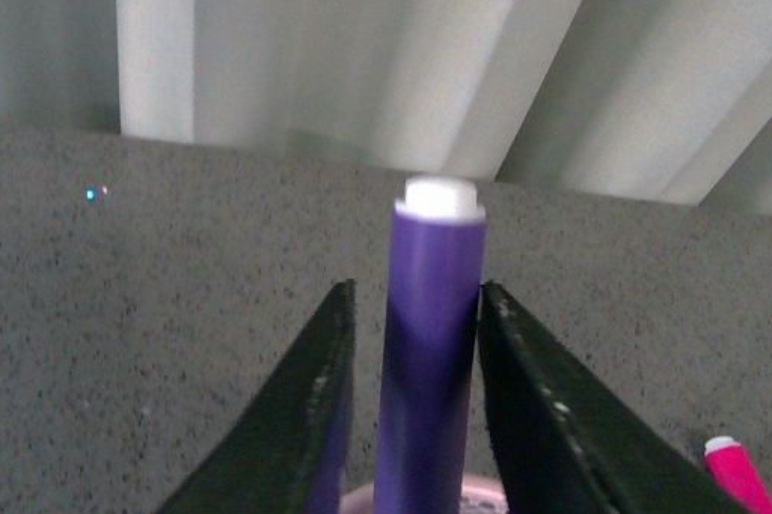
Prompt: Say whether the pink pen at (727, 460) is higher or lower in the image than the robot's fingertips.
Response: lower

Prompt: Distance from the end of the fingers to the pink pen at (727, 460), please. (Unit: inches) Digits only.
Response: 9.3

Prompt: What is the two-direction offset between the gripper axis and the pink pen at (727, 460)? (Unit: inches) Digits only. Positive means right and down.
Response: (5.9, 6.4)

